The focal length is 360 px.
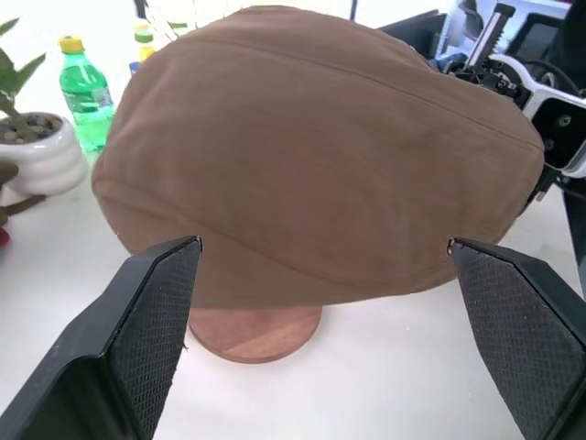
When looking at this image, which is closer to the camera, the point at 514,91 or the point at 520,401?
the point at 520,401

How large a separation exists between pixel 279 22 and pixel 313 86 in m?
0.051

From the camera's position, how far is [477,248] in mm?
91

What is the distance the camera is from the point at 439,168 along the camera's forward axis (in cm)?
17.1

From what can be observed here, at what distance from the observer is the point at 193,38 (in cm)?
19.1

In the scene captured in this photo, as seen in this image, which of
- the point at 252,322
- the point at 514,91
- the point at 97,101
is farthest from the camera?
the point at 97,101

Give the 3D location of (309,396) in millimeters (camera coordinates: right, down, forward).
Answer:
(13, 151, 309)

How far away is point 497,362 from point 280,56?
15.6cm

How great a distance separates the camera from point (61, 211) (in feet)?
1.469

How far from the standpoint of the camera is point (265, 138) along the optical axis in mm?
170

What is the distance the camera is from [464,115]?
16.9 centimetres

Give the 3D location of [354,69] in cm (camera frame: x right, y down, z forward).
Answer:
(2.9, -7.2, 17.0)

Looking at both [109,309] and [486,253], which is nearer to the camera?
[109,309]

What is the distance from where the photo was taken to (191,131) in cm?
17.4

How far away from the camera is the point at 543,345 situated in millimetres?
66

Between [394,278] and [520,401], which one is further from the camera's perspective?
[394,278]

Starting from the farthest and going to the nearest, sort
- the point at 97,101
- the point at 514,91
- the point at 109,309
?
the point at 97,101
the point at 514,91
the point at 109,309

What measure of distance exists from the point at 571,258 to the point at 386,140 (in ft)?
1.412

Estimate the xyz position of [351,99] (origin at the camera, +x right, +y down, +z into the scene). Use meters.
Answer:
(0.027, -0.057, 0.167)

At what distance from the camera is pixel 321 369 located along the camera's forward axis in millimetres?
327

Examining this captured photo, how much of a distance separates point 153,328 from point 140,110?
0.155m

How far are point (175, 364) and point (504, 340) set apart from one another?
0.074 metres
